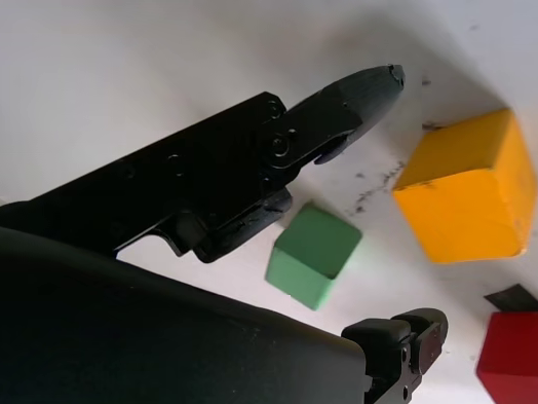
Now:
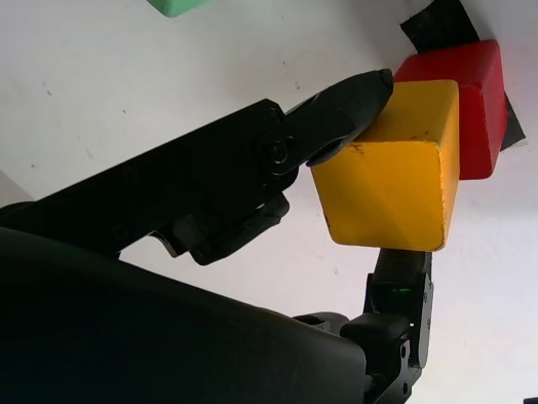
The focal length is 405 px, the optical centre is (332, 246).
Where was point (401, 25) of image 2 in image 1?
[485, 297]
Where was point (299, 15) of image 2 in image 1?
[403, 285]
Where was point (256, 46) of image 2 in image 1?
[370, 296]
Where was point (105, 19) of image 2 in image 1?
[255, 271]
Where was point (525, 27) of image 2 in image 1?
out of view
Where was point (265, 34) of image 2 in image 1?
[377, 291]
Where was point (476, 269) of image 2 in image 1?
out of view
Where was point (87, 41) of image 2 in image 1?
[241, 280]
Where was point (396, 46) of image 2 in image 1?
[483, 307]
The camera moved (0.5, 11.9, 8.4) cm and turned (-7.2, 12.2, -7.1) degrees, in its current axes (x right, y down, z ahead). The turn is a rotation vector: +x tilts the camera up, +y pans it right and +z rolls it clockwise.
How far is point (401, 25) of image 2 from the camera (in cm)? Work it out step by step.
In image 1: (485, 297)
Lens distortion: small
Without the rotation = (485, 297) rotated by (7.2, -12.2, 7.1) degrees = (388, 257)
Parallax in y = 257 − 25 = 232 px
Pixels from centre = 257 − 246 = 11 px
Depth = (focal length × move down − pixels from centre × move ahead) ÷ parallax = (405 × 11.9 − 11 × 8.4) ÷ 232 = (4819.5 − 92.4) ÷ 232 = 4727.1 ÷ 232 = 20.4 cm
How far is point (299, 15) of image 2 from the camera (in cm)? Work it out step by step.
In image 1: (403, 285)
Lens distortion: small
Without the rotation = (403, 285) rotated by (7.2, -12.2, 7.1) degrees = (314, 237)
Parallax in y = 237 − 15 = 222 px
Pixels from centre = 237 − 246 = -9 px
Depth = (focal length × move down − pixels from centre × move ahead) ÷ parallax = (405 × 11.9 − (-9) × 8.4) ÷ 222 = (4819.5 − (-75.6)) ÷ 222 = 4895.1 ÷ 222 = 22.1 cm
